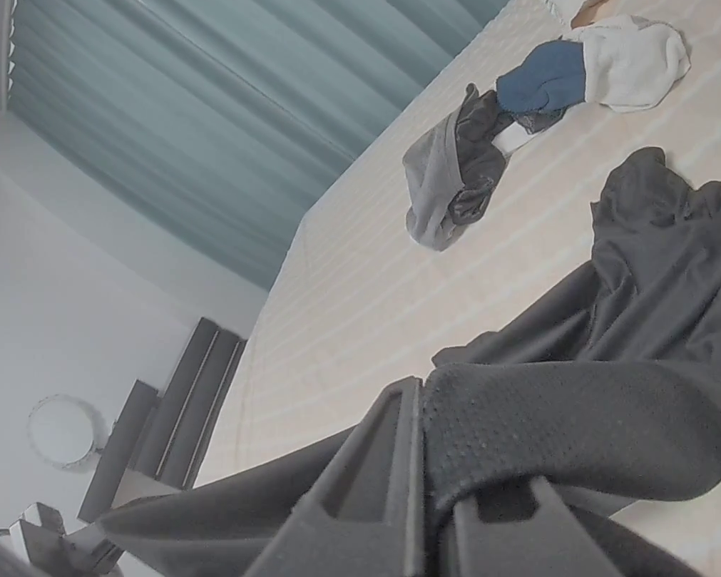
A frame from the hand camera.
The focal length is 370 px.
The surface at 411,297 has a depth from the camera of 0.6 m.
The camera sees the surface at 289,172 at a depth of 2.1 m.
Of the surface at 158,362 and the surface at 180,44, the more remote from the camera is the surface at 158,362.
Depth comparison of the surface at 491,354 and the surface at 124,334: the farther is the surface at 124,334.
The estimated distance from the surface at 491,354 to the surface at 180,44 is 2.1 m.
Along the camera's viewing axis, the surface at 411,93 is 1.6 m out.
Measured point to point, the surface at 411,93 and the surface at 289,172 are 0.9 m apart.
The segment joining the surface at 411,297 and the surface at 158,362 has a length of 2.7 m.
